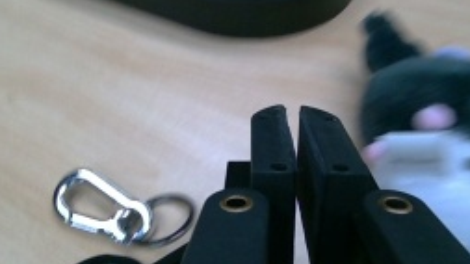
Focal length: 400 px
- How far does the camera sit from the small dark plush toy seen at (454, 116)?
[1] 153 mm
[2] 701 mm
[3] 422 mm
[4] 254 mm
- 1
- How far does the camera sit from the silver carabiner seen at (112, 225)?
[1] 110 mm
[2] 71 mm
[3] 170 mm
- 3
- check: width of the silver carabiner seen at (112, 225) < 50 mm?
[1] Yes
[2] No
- 1
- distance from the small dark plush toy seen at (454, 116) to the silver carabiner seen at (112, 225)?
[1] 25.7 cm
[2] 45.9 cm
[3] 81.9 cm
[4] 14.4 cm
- 4
